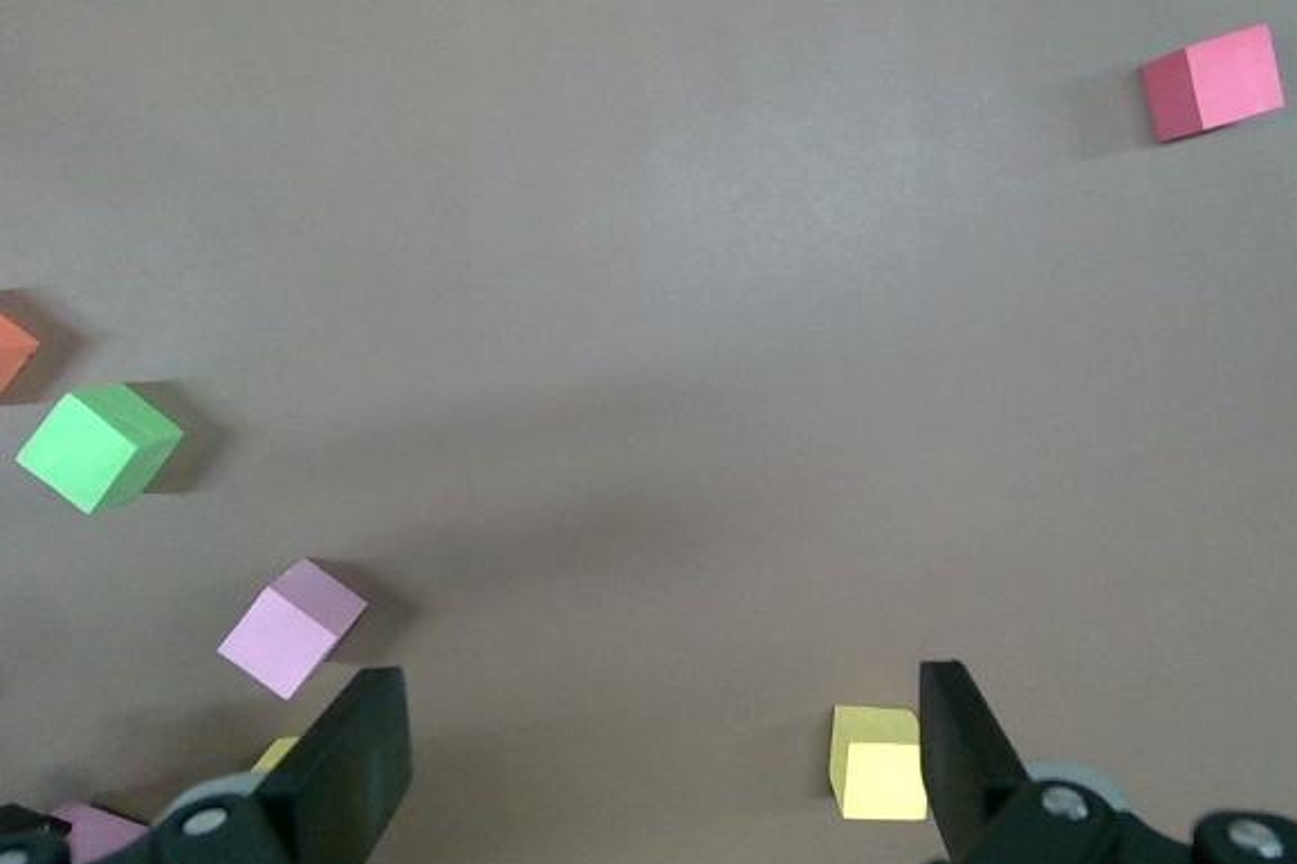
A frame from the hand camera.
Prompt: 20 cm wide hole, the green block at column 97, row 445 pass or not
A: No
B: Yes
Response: B

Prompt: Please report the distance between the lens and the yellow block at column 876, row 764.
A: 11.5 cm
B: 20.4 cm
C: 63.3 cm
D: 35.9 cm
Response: C

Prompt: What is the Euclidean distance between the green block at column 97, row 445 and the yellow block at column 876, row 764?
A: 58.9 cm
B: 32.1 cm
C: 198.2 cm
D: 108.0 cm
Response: A

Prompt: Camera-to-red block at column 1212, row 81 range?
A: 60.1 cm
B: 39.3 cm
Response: A

